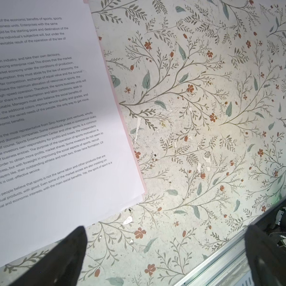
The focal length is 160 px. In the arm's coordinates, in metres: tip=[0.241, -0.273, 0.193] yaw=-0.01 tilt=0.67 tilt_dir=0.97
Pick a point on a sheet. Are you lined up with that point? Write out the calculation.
Sheet: at (35, 123)
Going straight down, the gripper lands at: (118, 185)
Offset right in the image: about -0.109 m
Offset up in the image: about 0.084 m
Image right, in the arm's axes = (cos(yaw), sin(yaw)) = (cos(-0.01), sin(-0.01)) = (1.000, -0.010)
Image up, in the arm's axes = (-sin(yaw), cos(yaw)) = (0.010, 1.000)
Move = offset right * image right + offset up * image up = -0.109 * (1.000, -0.010) + 0.084 * (0.010, 1.000) = (-0.108, 0.085) m
New position = tip + move = (0.241, -0.273) + (-0.108, 0.085) = (0.133, -0.188) m
Distance to move = sqrt((-0.108)^2 + 0.085^2) = 0.137 m
Lined up (within 0.02 m)? 0.137 >= 0.02, so no
